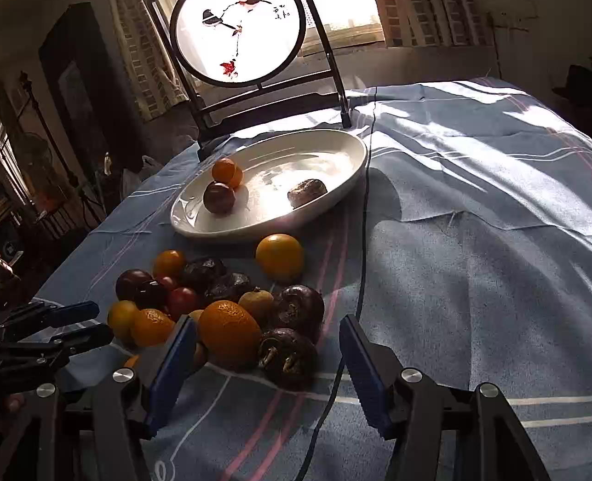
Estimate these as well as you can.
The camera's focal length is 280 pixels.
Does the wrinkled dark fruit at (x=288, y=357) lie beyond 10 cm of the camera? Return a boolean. true
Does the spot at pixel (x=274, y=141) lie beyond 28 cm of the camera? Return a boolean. true
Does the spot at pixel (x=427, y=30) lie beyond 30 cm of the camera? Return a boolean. true
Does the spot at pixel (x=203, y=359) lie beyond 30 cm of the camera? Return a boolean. false
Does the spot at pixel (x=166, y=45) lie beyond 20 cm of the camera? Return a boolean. true
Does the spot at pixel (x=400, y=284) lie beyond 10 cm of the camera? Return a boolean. true
